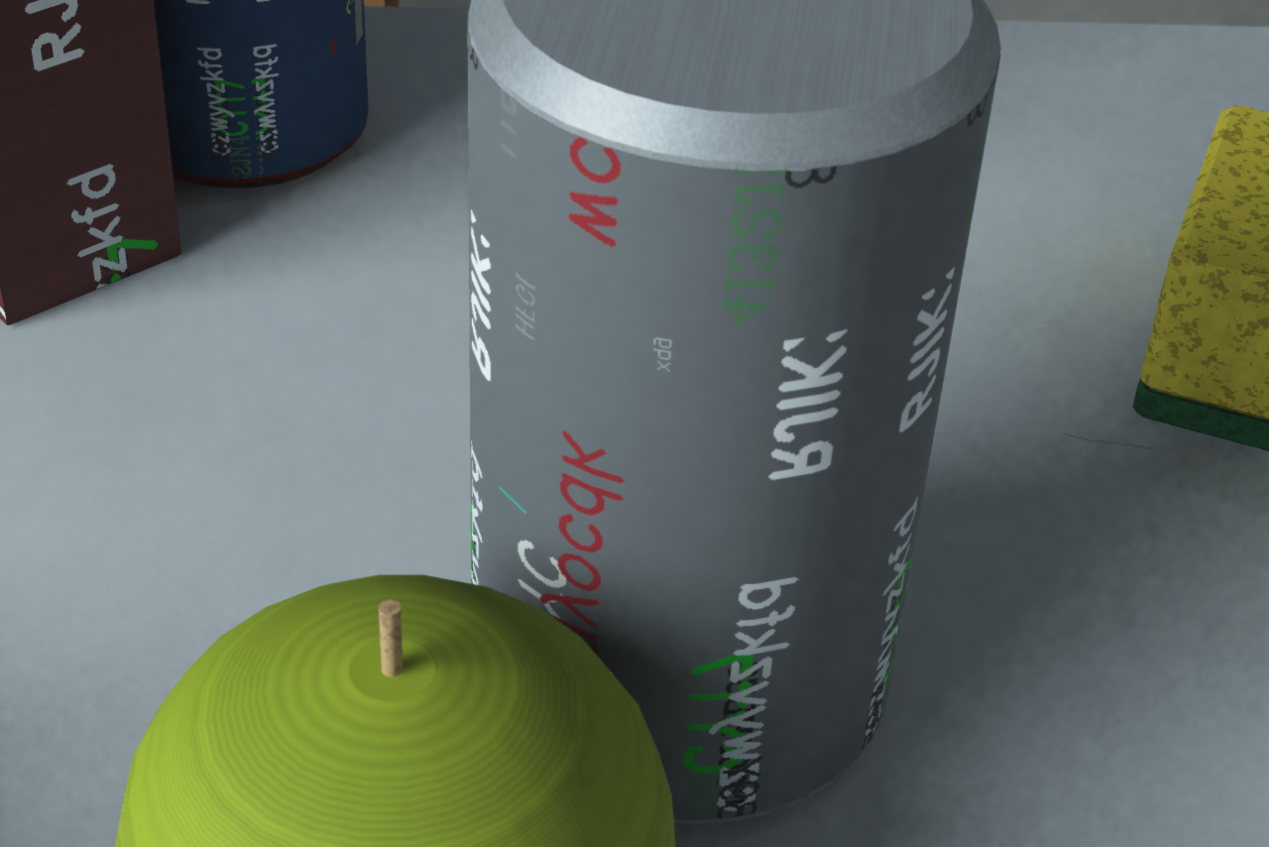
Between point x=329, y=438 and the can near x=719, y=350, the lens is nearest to the can near x=719, y=350.
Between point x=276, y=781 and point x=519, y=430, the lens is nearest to point x=276, y=781.
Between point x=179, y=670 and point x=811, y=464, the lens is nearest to point x=811, y=464.
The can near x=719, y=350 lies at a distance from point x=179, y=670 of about 12.4cm.
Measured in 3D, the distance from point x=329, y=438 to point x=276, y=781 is 14.6cm.
